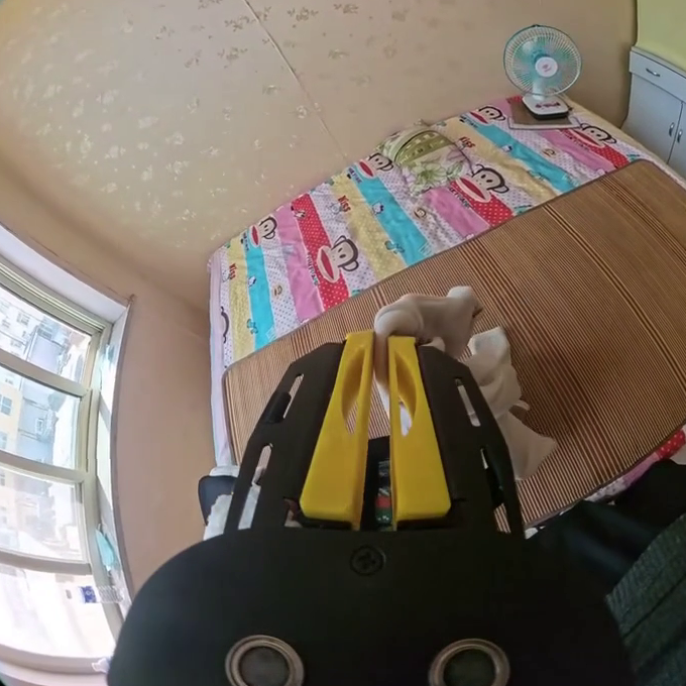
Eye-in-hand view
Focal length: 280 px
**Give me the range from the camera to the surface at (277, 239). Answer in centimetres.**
Estimated at 138.0 centimeters.

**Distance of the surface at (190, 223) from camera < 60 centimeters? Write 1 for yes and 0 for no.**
0

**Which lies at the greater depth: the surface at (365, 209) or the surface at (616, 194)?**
The surface at (365, 209) is the more distant one.

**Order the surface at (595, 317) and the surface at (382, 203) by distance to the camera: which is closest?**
The surface at (595, 317), it seems.

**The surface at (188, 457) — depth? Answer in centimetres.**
Depth: 134.1 centimeters.

